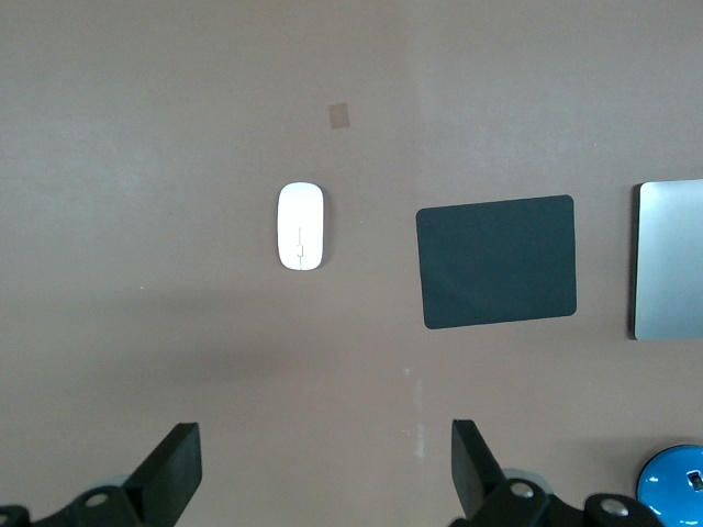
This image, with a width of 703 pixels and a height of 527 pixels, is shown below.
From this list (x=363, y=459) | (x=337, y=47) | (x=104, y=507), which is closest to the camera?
(x=104, y=507)

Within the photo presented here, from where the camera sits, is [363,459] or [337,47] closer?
[337,47]

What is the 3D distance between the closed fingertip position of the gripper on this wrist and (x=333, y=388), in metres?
0.444

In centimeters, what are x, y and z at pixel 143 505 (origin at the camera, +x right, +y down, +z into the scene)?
(-5.6, 6.3, 11.2)

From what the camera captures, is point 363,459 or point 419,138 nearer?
point 419,138

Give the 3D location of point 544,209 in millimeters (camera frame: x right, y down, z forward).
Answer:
(247, -77, 553)

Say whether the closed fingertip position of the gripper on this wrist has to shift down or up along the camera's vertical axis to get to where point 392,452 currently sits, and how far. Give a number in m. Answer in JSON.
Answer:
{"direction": "down", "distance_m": 0.204}

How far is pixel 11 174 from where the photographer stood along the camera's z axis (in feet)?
1.806

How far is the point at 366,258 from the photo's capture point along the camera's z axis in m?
0.566

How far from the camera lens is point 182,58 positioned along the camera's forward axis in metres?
0.527

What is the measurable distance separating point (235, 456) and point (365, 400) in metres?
0.207

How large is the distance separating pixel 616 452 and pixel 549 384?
14.9cm

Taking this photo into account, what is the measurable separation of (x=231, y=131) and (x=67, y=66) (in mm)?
217

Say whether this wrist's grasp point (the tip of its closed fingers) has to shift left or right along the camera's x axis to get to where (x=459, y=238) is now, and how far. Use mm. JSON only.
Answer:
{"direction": "right", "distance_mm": 148}

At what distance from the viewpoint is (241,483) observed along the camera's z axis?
2.034ft

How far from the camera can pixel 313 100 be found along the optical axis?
534 millimetres

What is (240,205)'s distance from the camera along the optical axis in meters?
0.556

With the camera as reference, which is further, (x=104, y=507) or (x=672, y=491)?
(x=672, y=491)

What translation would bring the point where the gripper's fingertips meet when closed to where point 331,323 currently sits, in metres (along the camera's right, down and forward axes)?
(-0.022, 0.013, 0.416)

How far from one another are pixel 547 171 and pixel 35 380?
75.6cm

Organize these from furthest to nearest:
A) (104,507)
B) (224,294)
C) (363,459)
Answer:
(363,459)
(224,294)
(104,507)

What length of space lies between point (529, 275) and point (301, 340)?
32.1 cm

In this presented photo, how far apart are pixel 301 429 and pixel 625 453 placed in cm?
46.9

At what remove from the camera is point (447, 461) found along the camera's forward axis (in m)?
0.612

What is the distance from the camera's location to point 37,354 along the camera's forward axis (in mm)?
590

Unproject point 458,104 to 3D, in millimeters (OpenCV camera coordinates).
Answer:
(130, -206, 534)

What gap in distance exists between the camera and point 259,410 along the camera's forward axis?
601 millimetres
